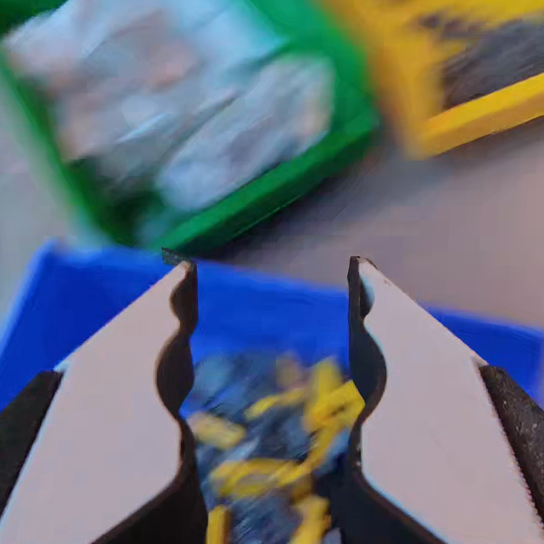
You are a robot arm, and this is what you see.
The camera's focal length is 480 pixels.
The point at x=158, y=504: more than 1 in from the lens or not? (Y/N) Y
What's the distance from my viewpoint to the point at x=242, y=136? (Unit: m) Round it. About 0.30 m from the camera.
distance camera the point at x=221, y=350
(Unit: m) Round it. Roughly 0.34 m.
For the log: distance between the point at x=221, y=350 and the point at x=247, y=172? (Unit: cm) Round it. Estimated: 13 cm.
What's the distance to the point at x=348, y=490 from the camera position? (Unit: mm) About 74 mm from the camera.
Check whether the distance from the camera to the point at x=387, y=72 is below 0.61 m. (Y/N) Y
